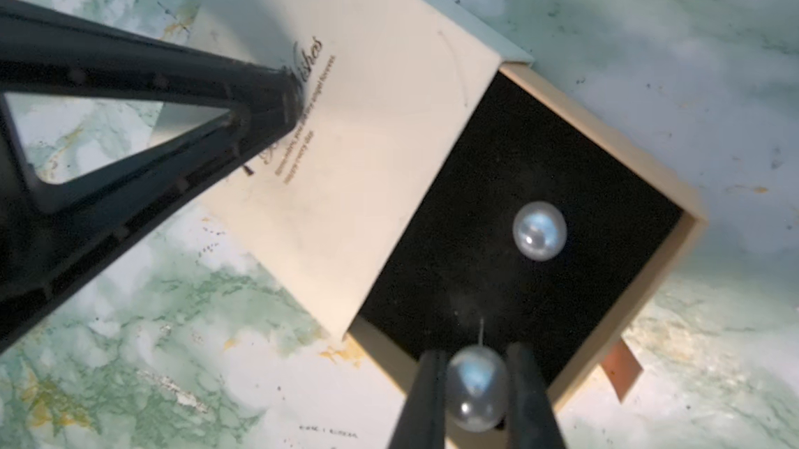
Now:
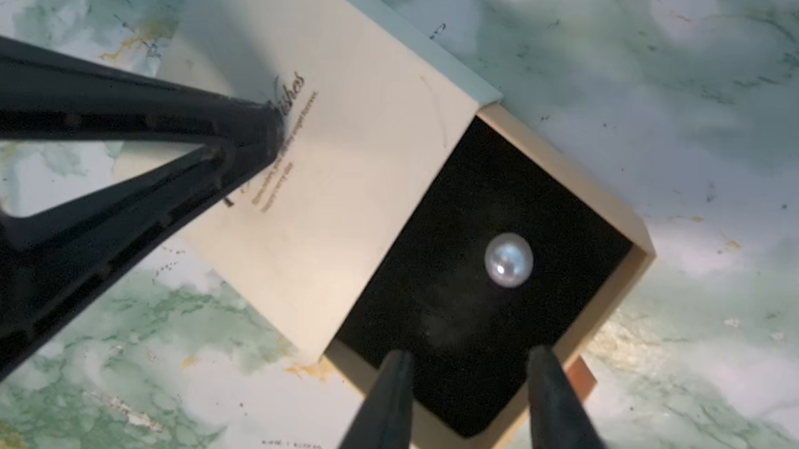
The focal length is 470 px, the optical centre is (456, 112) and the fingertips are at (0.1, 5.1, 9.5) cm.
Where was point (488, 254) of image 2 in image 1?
[516, 224]
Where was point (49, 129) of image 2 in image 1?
[52, 82]
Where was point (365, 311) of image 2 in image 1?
[389, 288]
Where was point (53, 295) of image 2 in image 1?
[68, 254]
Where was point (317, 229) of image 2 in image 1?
[338, 200]
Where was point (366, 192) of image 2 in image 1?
[385, 161]
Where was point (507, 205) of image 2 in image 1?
[537, 172]
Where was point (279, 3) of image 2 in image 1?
out of view
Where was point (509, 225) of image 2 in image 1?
[540, 193]
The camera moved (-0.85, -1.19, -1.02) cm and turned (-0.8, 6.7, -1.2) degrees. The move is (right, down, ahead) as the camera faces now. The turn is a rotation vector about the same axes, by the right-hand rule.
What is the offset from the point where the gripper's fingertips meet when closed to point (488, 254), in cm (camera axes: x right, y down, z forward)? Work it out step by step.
In image 1: (516, 224)
Lens distortion: small, but non-square pixels can throw off triangulation
Estimated depth ≈ 13.1 cm
Right of the camera ≈ 0.9 cm
Down from the camera ≈ 3.7 cm
Offset = (right, down, depth) - fingertips = (0.9, 3.7, 13.1) - (0.1, 5.1, 9.5) = (0.8, -1.4, 3.6) cm
Between the fingers? no
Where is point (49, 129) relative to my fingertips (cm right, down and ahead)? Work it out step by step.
In image 1: (52, 82)
Lens distortion: small
Corrected for the turn = (52, 82) rotated by (0.8, -6.7, 1.2) degrees = (-54, 61)
Shift in x = -54 - 49 = -103 px
Pixels from centre = -54 - 456 = -510 px
Depth = (focal length * move right - pixels from centre * move ahead) / shift = (470 * (-0.85) - (-510) * (-1.02)) / (-103) = (-399.5 - 520.2) / (-103) = -919.7 / (-103) = 8.9 cm
Right of the camera = (x - centre x) * depth / focal length = (49 - 456) * 8.9 / 470 = -7.7 cm
Down from the camera = (y - centre y) * depth / focal length = (129 - 112) * 8.9 / 470 = 0.3 cm
Offset = (right, down, depth) - fingertips = (-7.7, 0.3, 8.9) - (0.1, 5.1, 9.5) = (-7.8, -4.8, -0.6) cm
Between the fingers? no
